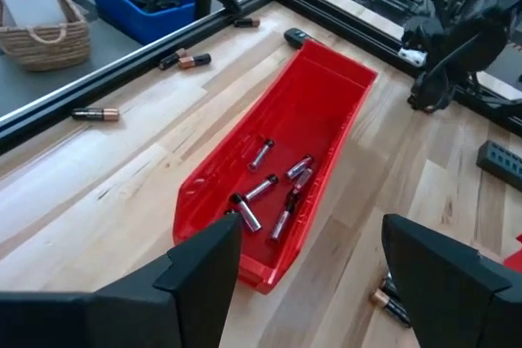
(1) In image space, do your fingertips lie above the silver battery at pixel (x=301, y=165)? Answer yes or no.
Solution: No.
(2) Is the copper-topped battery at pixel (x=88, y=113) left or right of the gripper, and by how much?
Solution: My estimate is 9.6 inches left.
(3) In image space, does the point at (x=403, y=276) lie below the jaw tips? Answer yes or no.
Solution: Yes.
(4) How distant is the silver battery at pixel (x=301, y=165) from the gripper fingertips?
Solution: The silver battery at pixel (x=301, y=165) is 11.3 inches away.
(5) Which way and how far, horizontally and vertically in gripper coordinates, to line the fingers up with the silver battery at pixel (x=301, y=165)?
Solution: The in-plane displacement from the gripper axis to the silver battery at pixel (x=301, y=165) amounts to 0.2 inches right and 2.7 inches down.
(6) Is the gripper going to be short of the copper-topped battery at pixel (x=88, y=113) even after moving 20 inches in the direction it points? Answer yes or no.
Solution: no
